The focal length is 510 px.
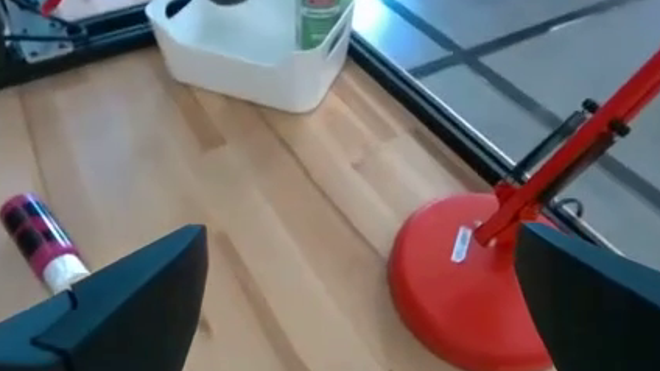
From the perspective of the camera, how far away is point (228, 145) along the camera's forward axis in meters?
0.492

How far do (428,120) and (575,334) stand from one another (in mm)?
436

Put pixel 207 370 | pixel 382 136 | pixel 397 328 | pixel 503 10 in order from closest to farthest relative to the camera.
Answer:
pixel 207 370
pixel 397 328
pixel 382 136
pixel 503 10

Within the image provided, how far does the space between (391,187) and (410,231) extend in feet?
0.238

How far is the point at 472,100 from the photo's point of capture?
186.4 cm

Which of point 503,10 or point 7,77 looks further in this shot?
point 503,10

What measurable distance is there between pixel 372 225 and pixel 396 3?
212.1 cm

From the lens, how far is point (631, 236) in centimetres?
147.4

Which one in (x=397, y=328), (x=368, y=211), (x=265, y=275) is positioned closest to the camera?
(x=397, y=328)

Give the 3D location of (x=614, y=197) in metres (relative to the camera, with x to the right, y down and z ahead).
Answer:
(0.882, 0.036, 1.573)

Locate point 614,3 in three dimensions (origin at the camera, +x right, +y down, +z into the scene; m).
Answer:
(1.354, -0.864, 2.366)

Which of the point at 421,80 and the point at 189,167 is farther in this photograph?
the point at 421,80

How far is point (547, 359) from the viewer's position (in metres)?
0.338

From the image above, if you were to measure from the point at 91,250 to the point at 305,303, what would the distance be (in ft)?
0.590

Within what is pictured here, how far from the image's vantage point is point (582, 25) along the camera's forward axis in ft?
7.336

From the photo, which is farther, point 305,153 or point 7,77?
point 7,77

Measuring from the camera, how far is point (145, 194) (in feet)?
1.471

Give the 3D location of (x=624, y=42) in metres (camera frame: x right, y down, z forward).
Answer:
(1.267, -0.612, 2.142)

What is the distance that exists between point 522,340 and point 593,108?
157 millimetres

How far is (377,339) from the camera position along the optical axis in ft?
1.195

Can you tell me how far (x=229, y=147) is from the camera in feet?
1.609

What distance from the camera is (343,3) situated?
517 millimetres

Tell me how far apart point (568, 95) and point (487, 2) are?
2.364 feet
